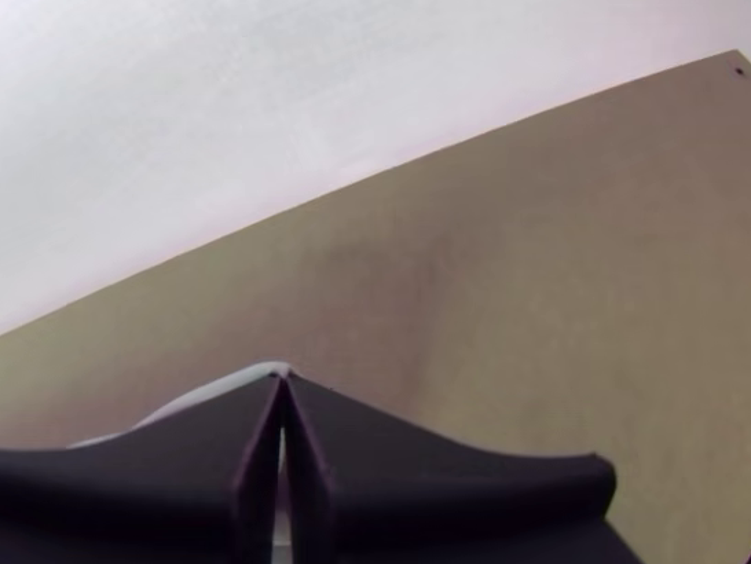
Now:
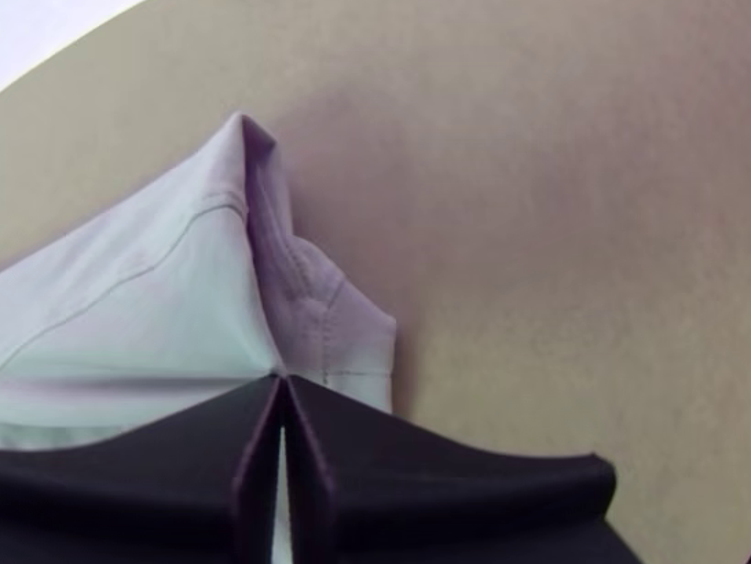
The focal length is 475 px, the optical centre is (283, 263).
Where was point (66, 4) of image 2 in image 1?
[112, 229]
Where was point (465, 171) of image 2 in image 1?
hidden
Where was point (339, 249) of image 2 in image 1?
out of view
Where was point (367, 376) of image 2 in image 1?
out of view
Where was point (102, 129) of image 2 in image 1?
hidden
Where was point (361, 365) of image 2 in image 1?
out of view
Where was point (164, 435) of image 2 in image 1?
on the gripper
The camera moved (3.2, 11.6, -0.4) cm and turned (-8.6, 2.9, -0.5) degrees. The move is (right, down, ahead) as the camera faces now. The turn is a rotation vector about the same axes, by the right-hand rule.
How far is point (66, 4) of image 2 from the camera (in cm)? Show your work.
Same point in image 1: (112, 229)
Lens distortion: too large to triangulate
Depth by eye ~ 26.5 cm
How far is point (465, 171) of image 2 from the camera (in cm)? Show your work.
Same point in image 1: hidden, so can't triangulate
Depth by eye ~ 15.3 cm
